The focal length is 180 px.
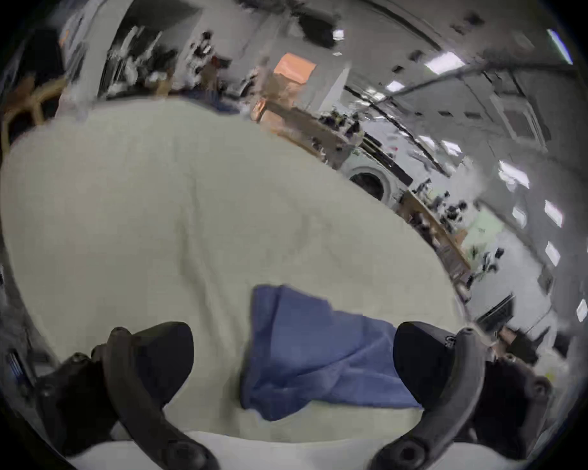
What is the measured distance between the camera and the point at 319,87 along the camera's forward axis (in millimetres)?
4539

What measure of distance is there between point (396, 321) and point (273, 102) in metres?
1.612

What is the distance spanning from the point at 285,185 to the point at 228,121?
0.459 m

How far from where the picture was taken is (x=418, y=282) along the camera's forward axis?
0.524 meters

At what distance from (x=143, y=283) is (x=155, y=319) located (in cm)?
3.7

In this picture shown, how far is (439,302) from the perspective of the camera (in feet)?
1.766

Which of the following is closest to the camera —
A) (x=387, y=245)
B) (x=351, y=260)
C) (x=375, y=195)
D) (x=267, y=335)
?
(x=267, y=335)

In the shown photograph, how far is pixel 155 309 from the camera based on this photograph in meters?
0.123

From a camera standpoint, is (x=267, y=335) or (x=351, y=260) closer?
(x=267, y=335)

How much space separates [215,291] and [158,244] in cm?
8.3

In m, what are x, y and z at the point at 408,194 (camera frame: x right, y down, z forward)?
(1.020, -0.360, 1.390)

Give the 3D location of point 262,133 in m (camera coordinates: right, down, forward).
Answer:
(-0.142, -0.464, 0.740)

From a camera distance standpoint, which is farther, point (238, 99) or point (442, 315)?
point (238, 99)

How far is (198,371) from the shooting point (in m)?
0.110

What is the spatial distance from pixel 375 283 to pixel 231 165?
406 millimetres

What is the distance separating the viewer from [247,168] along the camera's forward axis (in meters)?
0.398

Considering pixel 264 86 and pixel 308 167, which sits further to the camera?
pixel 264 86

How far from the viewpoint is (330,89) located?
4.526 meters

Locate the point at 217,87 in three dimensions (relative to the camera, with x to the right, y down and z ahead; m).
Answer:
(-1.679, -3.271, 2.926)

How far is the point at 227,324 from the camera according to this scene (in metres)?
0.154

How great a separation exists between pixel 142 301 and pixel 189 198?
0.163 meters

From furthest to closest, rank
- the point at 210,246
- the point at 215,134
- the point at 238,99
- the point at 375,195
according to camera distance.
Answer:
the point at 238,99, the point at 375,195, the point at 215,134, the point at 210,246

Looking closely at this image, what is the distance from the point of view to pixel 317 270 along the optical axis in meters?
0.285
